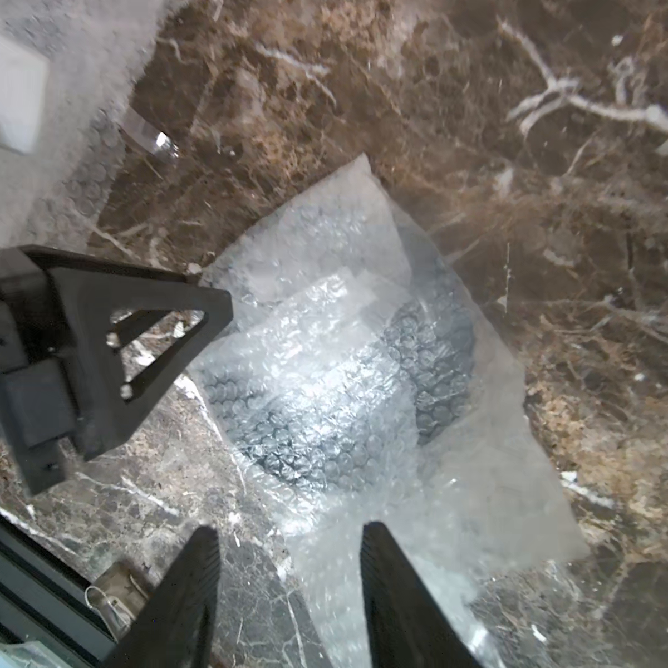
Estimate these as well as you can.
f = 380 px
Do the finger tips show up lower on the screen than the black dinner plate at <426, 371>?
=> Yes.
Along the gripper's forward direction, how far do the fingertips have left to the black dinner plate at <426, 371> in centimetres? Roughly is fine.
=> Approx. 11 cm.
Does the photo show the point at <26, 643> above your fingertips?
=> No.
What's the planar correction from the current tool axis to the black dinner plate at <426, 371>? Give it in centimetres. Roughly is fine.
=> 7 cm to the right, 2 cm down.
